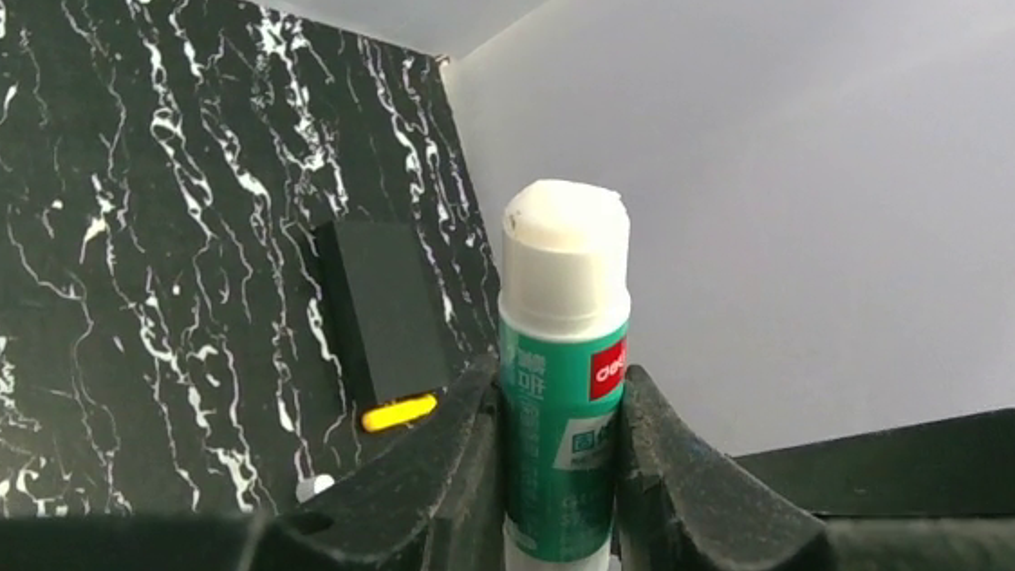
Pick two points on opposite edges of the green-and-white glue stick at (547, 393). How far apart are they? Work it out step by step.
Physical size ≈ 1.8 cm
Edge pixels: (502, 393), (622, 393)
Apparent size = 622 − 502 = 120 px
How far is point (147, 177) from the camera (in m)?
0.55
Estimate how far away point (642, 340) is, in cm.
87.2
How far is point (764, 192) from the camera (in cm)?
79.8
